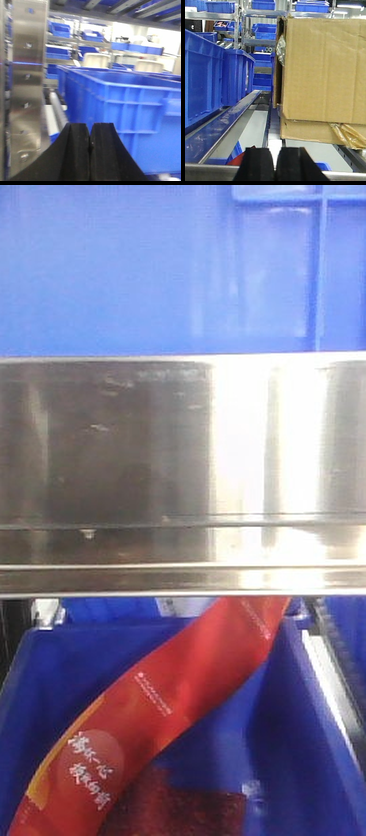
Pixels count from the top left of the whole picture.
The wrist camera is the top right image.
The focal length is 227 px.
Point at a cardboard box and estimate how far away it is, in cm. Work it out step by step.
Position in the image: (348, 72)
Edges: (347, 145), (348, 19)
Size in the image = sqrt((348 - 347)^2 + (145 - 19)^2) = 126 px
Actual size: about 18.6 cm
Distance = focal length * actual size / size in the image = 227 * 18.6 / 126 = 33.5 cm
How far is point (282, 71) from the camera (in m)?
0.38
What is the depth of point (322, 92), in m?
0.34
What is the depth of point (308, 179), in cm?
8.6
